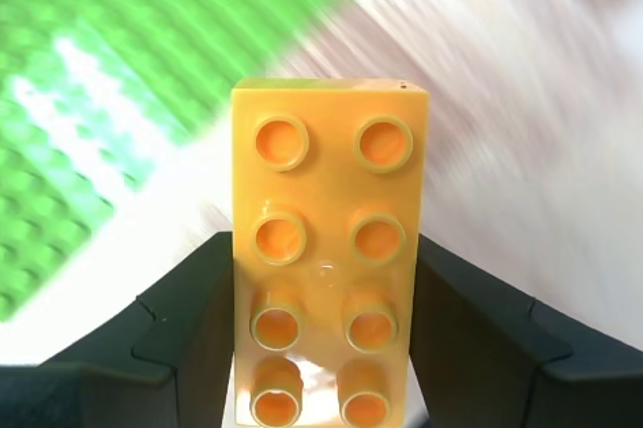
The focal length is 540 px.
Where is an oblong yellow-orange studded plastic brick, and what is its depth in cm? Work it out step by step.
Location: (327, 240)
Edge pixels: (233, 254), (416, 254)
Apparent size = 416 - 233 = 183 px
Real size ~ 3.2 cm
Distance = focal length * real size / apparent size = 540 * 3.2 / 183 = 9.4 cm
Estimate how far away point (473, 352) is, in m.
0.073
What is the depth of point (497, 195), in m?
0.256
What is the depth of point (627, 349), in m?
0.061
